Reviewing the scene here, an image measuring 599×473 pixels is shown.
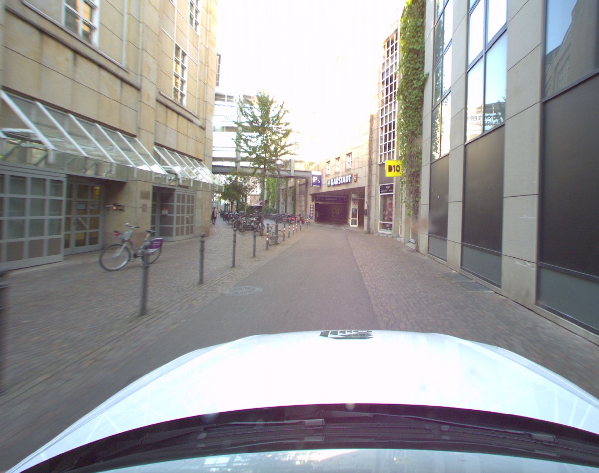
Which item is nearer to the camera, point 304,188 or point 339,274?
point 339,274

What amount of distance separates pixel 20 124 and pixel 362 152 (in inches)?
726

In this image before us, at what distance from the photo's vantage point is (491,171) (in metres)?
5.69

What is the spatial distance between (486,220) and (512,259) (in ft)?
3.94

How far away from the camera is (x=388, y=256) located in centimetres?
1046

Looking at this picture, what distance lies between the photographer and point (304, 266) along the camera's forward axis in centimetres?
911

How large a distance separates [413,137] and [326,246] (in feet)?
19.0

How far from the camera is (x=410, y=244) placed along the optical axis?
13774mm

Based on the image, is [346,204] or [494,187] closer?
[494,187]

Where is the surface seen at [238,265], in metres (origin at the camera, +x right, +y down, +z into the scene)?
(-1.68, 0.80, 9.68)

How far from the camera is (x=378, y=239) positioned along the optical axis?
17017 mm

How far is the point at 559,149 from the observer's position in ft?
12.5

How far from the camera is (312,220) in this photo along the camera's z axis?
35.8 metres

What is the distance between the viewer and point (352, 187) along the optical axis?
944 inches

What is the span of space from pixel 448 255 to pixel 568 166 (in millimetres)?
4795

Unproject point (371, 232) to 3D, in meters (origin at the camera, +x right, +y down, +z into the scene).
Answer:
(4.92, -0.26, 21.16)

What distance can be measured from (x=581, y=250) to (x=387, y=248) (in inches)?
375

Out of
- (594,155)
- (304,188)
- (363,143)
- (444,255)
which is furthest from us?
(304,188)

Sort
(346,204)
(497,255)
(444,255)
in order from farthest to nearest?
1. (346,204)
2. (444,255)
3. (497,255)

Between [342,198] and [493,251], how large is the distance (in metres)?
30.0

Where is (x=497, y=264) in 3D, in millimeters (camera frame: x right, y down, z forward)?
(3713, 534, 5620)

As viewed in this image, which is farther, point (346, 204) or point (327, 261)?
point (346, 204)

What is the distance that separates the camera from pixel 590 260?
3338mm
